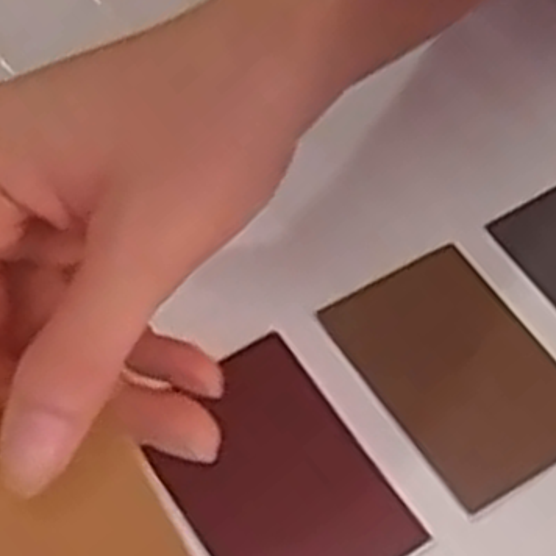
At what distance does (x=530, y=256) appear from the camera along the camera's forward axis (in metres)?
0.358

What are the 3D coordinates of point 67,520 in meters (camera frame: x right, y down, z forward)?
(-0.045, 0.052, 0.269)

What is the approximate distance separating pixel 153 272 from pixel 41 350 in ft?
0.095

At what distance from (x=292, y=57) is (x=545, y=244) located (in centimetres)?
11.4

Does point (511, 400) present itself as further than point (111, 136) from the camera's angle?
Yes

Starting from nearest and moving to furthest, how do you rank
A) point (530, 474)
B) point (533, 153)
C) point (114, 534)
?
1. point (114, 534)
2. point (530, 474)
3. point (533, 153)

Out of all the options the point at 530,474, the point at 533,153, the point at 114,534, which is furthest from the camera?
the point at 533,153

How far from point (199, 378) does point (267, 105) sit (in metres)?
0.068

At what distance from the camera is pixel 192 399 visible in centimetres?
29.8

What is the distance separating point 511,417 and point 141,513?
0.106 meters

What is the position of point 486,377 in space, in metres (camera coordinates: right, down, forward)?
(0.055, 0.026, 0.334)

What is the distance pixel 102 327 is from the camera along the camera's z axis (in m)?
0.268

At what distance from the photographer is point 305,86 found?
283 mm

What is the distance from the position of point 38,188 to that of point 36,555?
0.078 metres

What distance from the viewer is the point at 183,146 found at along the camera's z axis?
27.3 cm

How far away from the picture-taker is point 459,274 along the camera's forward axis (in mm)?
350

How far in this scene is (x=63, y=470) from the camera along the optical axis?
27.2 centimetres

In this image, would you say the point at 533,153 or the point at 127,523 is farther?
the point at 533,153

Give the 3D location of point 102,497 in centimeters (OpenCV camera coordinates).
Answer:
(-3.8, 4.8, 27.3)

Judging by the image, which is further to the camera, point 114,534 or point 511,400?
point 511,400

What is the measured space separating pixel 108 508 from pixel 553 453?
0.386 feet

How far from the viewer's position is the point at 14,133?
27.1cm

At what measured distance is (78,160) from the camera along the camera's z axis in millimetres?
270
